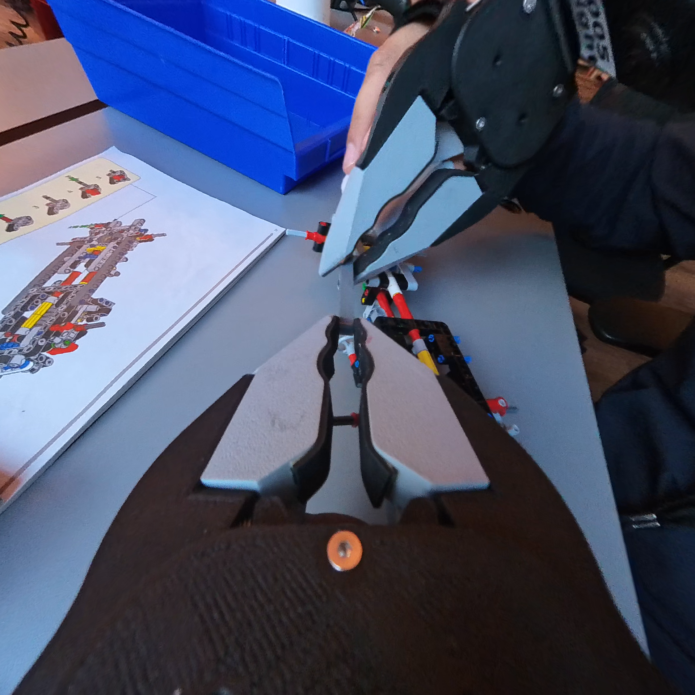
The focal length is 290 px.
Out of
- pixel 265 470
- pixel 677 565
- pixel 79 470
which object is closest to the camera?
pixel 265 470

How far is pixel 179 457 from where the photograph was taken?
0.069 metres

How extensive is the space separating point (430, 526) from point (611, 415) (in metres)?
0.304

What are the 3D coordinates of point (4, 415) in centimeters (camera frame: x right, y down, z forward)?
(-18.2, 3.6, 15.4)

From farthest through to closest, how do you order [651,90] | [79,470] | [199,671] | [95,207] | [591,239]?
[591,239] → [95,207] → [79,470] → [651,90] → [199,671]

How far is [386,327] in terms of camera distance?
179 mm

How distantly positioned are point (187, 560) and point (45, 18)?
300.6 centimetres

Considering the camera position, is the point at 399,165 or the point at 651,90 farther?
the point at 399,165

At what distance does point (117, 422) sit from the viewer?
167 mm

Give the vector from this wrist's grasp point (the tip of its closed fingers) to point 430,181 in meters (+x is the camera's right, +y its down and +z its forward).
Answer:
(0.048, -0.080, 0.015)

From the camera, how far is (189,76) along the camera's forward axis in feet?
0.873

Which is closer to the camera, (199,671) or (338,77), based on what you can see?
(199,671)

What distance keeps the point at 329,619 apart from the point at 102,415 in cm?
18.7

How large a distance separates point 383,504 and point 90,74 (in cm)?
52.3

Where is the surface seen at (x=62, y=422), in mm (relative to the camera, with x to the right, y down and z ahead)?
(-154, 40, 158)

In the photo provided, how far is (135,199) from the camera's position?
264 mm

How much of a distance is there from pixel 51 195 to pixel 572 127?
44.5 centimetres

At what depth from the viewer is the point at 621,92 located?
77.4 cm

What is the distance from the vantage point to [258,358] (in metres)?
0.207

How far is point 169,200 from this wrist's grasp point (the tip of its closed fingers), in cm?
24.0

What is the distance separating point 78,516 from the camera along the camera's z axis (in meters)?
0.141

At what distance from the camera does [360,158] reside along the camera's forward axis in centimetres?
15.1

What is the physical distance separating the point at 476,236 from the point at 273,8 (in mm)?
384

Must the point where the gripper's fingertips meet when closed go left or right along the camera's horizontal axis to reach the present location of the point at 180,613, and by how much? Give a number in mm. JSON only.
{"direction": "left", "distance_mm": 24}

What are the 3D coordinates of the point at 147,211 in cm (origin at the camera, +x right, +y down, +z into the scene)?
(-17.8, -12.1, 25.9)

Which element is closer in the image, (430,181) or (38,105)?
(430,181)

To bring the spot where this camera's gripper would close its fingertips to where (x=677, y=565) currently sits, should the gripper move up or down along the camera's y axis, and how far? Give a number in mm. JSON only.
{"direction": "down", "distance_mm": 151}
